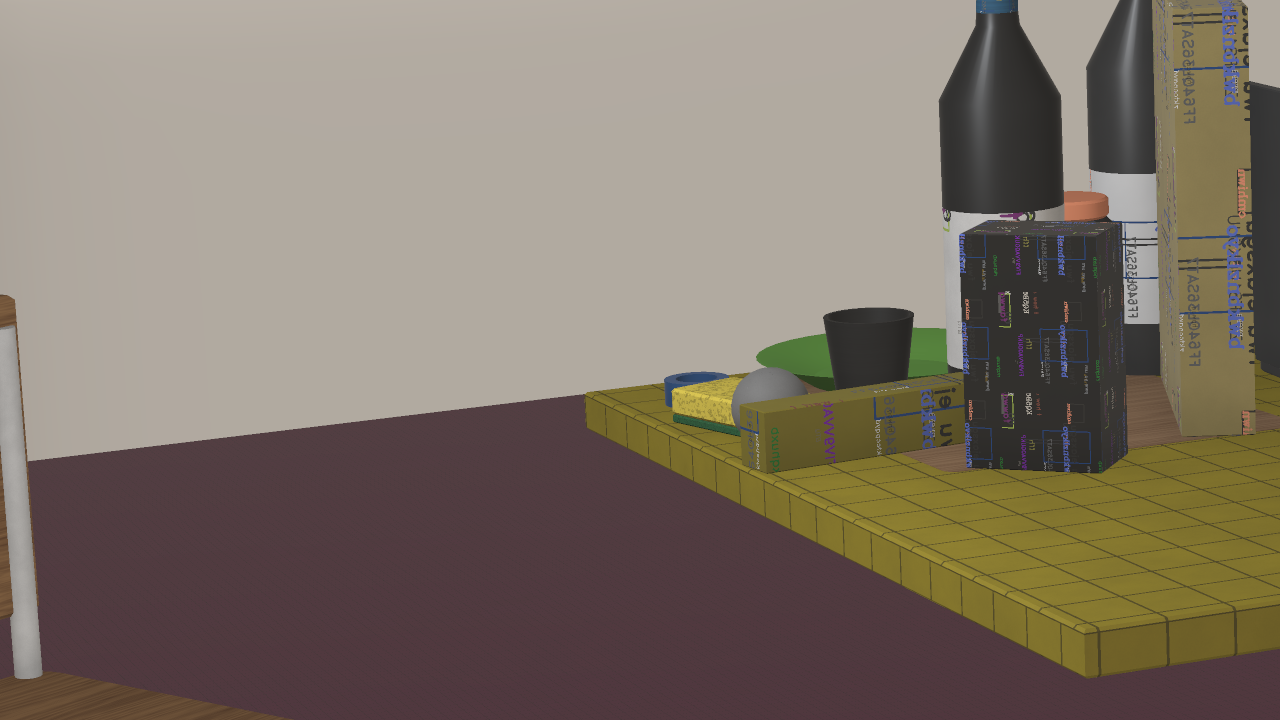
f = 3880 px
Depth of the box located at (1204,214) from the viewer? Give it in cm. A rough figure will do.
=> 270 cm
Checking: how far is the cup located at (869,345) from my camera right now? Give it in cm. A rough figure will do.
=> 281 cm
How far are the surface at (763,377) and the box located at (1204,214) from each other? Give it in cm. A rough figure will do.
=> 33 cm
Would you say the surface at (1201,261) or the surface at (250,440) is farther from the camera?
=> The surface at (250,440)
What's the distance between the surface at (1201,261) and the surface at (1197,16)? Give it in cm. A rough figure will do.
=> 17 cm
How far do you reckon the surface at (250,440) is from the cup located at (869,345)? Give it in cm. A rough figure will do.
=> 463 cm
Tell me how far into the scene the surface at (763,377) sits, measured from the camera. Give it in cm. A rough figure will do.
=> 275 cm
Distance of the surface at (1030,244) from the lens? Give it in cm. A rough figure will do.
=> 262 cm
